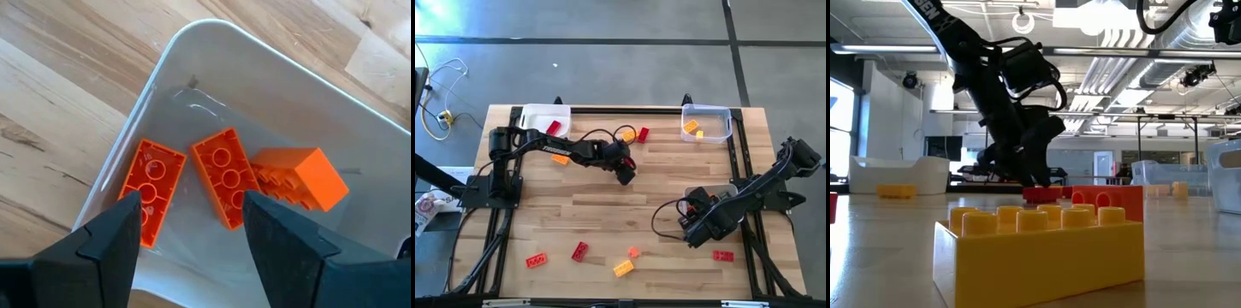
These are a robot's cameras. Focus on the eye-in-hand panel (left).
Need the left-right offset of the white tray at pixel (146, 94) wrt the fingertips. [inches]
left by 0.8 inches
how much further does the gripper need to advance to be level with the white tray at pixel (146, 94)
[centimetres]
3.0 centimetres
